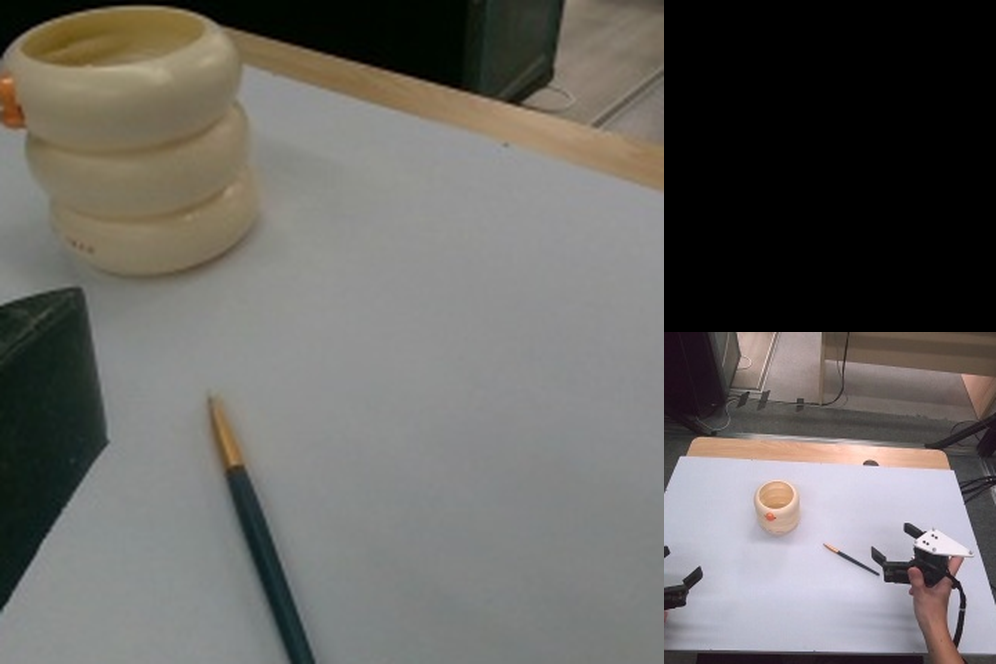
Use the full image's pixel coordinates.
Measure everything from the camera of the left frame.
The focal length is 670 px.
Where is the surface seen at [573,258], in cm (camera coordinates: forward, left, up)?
(32.0, -11.9, 3.6)

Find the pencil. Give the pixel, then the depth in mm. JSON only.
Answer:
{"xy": [261, 555], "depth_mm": 208}

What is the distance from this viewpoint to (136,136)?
277 millimetres

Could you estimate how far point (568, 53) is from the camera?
2393 millimetres

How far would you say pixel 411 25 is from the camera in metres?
1.464

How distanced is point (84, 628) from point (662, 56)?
107.26 inches

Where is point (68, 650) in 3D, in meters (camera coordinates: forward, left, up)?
(0.195, 0.075, -0.091)

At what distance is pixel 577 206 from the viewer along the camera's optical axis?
0.356 m

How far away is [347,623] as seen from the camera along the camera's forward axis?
0.194 m

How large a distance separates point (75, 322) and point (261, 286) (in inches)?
9.06

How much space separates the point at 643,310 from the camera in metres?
0.287

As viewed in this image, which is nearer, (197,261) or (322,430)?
(322,430)

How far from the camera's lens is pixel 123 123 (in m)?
0.272

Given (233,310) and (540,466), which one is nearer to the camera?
(540,466)

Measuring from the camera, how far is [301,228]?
35.3cm

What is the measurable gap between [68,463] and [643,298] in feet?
0.899

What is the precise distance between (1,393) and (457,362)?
21.6 cm

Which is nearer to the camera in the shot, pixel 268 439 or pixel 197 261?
pixel 268 439

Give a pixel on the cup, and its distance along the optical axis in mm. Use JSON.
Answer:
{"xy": [132, 130], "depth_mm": 275}
